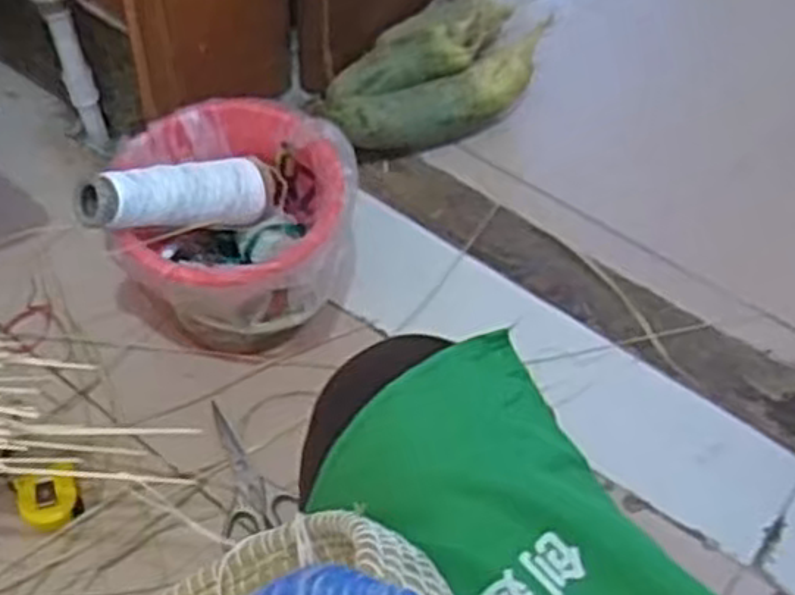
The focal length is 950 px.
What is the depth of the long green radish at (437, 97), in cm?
111.3
